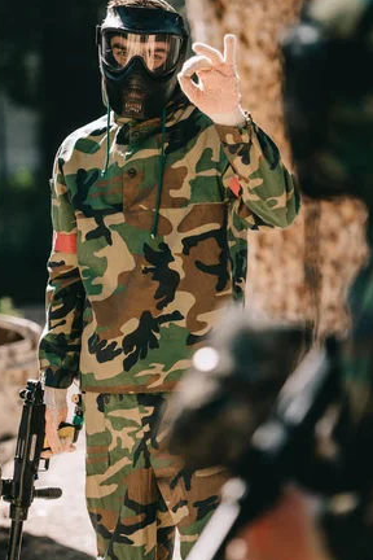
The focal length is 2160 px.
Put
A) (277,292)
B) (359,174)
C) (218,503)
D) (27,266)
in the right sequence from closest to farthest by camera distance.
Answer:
(359,174), (218,503), (277,292), (27,266)

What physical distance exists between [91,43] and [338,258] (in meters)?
16.0

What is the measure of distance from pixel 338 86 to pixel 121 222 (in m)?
2.99

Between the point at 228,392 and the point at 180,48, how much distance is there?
309cm

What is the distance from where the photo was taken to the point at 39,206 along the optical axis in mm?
28919

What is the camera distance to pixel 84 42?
26902 mm

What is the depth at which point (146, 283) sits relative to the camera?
20.2 feet

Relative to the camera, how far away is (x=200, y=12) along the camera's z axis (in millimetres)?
11022

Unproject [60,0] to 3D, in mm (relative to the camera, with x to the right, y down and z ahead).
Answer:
(-1530, -3382, 26163)

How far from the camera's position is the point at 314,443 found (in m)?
3.21

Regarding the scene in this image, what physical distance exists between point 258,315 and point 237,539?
0.47 meters

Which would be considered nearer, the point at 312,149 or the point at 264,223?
the point at 312,149

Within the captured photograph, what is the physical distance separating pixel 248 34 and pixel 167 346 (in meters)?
4.89

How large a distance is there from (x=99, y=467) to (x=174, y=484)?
0.88 ft

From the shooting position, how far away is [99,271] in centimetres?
626

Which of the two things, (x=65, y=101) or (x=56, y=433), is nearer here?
(x=56, y=433)

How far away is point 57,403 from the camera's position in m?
6.48

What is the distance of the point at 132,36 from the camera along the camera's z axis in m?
6.27

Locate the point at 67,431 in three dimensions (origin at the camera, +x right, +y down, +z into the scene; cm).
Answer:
(-36, 46, 655)

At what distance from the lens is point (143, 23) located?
6292mm

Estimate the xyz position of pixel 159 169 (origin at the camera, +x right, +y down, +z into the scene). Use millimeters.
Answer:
(-77, -320, 6238)

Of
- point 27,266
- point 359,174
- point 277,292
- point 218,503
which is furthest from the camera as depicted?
point 27,266
